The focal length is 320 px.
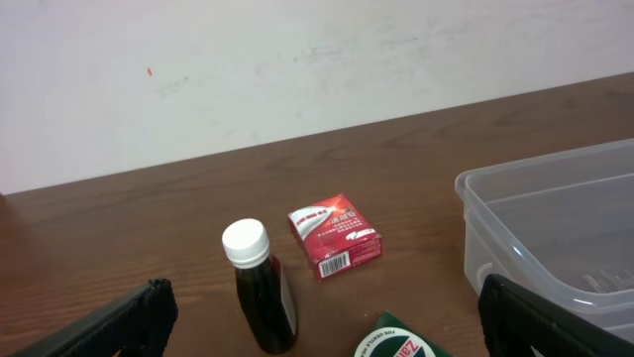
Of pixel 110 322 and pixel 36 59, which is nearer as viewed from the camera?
pixel 110 322

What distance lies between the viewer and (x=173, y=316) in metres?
0.10

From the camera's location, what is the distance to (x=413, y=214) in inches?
14.94

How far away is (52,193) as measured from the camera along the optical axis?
579 millimetres

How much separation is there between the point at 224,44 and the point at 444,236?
441mm

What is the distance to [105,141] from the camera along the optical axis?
578 millimetres

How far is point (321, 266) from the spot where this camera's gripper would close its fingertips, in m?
0.22

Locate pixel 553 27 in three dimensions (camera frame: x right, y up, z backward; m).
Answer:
(0.418, 0.271, -0.569)

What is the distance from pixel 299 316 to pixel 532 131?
0.46 m

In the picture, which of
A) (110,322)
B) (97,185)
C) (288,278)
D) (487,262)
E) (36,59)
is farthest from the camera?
(97,185)

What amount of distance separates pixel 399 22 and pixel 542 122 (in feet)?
0.94

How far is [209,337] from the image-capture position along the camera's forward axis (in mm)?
281

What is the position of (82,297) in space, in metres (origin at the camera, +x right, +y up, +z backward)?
(-0.256, -0.128, -0.344)

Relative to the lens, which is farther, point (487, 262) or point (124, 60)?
point (124, 60)

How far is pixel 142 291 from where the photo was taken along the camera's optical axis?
0.08 meters

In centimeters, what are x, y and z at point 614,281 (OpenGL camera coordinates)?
(24.8, -8.6, -26.7)

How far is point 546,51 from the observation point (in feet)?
1.93

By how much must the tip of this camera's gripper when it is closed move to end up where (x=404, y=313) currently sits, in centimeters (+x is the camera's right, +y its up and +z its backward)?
(7.3, -8.1, -17.7)

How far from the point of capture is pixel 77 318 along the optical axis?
0.32m

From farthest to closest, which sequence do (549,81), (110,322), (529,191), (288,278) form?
(549,81) → (288,278) → (529,191) → (110,322)

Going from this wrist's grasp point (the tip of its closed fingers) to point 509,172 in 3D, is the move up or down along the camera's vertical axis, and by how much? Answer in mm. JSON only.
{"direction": "up", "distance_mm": 39}

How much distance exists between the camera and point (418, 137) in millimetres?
544

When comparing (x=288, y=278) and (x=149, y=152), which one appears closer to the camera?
(x=288, y=278)

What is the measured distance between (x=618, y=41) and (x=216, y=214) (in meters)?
0.78

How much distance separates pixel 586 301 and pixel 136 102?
62.8 centimetres

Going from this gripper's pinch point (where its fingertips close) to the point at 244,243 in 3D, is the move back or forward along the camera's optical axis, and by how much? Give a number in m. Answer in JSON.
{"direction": "forward", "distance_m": 0.122}

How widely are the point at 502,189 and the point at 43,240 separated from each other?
0.58 meters
